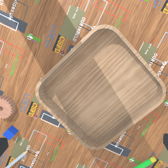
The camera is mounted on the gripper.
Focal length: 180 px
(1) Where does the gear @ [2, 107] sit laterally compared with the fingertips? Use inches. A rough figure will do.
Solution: left 8 inches
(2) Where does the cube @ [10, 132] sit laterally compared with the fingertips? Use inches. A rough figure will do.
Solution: left 8 inches
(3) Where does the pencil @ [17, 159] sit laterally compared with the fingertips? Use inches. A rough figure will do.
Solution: left 8 inches
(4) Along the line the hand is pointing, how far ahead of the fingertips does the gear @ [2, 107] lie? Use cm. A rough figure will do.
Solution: 28 centimeters
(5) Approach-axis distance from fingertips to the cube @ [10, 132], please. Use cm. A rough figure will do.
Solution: 28 centimeters
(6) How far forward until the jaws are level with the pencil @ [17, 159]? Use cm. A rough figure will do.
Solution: 29 centimeters
